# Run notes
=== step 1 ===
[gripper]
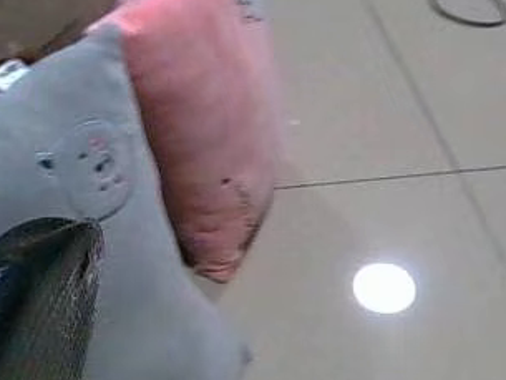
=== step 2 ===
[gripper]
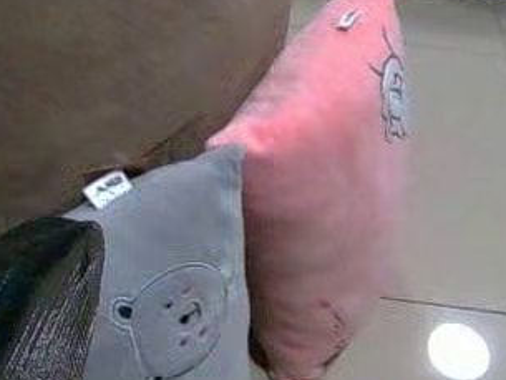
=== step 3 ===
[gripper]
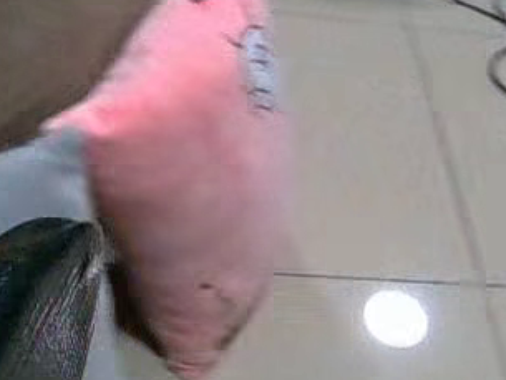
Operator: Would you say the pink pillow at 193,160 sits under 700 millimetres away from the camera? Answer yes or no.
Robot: yes
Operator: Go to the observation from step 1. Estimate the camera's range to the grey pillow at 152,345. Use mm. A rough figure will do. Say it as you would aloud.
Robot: five hundred thirty-eight millimetres
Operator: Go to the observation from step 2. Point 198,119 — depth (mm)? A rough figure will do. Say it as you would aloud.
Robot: five hundred seven millimetres
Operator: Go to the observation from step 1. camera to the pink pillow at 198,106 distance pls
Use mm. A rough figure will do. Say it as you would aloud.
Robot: six hundred twenty-five millimetres
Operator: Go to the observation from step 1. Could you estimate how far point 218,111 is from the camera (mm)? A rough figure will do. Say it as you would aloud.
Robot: six hundred fifty millimetres
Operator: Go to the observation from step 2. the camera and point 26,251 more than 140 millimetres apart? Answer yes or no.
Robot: no
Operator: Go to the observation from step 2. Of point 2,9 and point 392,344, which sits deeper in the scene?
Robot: point 392,344
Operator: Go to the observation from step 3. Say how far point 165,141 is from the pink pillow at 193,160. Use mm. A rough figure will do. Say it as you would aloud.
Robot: thirty-five millimetres
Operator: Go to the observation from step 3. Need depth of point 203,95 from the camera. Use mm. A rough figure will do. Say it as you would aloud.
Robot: five hundred eight millimetres
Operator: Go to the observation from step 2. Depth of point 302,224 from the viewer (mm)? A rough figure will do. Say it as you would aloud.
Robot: five hundred twenty-seven millimetres
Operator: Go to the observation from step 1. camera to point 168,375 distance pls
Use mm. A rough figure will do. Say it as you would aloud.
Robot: five hundred fifty-eight millimetres
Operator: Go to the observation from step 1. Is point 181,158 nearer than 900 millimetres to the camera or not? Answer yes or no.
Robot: yes
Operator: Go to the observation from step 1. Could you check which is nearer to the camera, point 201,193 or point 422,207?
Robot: point 201,193
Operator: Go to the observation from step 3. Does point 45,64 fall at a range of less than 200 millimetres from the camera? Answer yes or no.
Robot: no
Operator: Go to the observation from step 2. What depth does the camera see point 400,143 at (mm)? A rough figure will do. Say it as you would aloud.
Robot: six hundred eighteen millimetres
